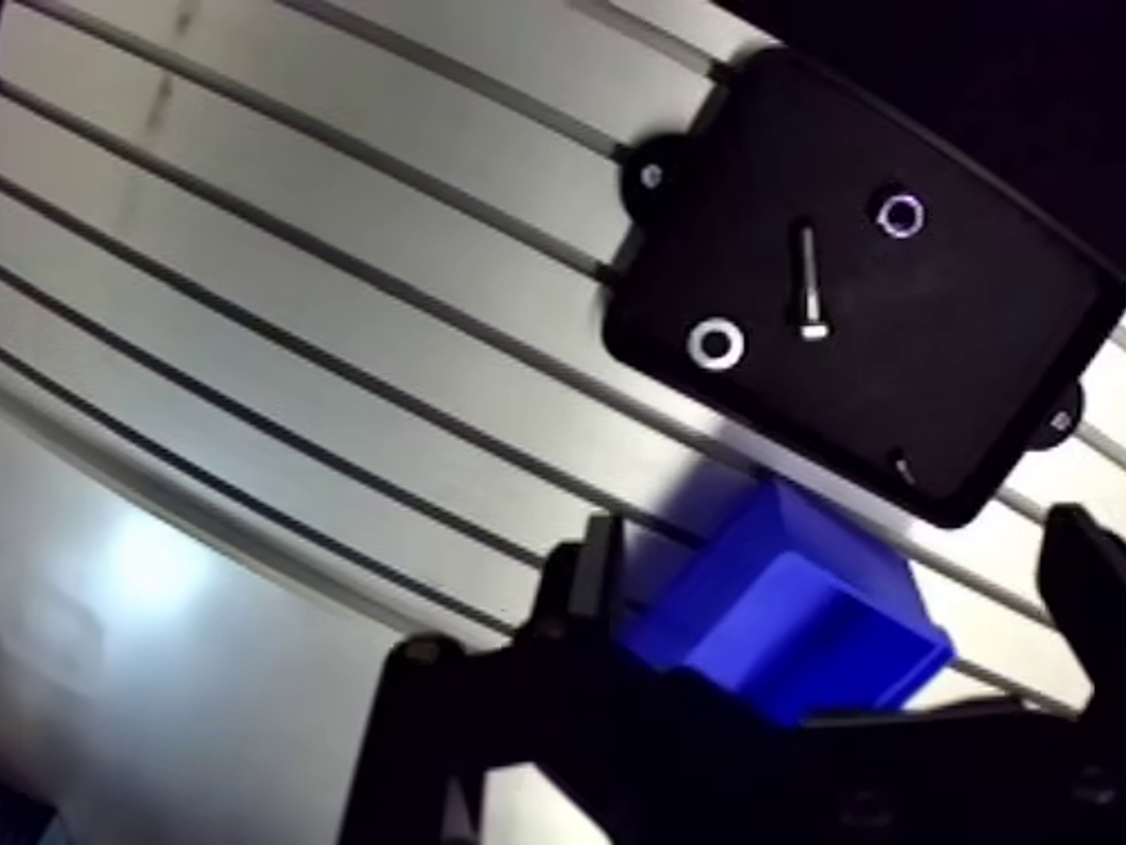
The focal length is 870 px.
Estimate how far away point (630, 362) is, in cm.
36.6
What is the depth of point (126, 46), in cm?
31.9
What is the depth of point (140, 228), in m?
0.353
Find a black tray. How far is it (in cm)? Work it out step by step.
Position in the image: (972, 309)
Edges: (757, 429), (937, 140)
Size in pixels = √((937 − 757)² + (429 − 140)²) = 340 px
True size ≈ 14.9 cm
Depth = focal length × true size / size in pixels = 870 × 14.9 / 340 = 38.1 cm
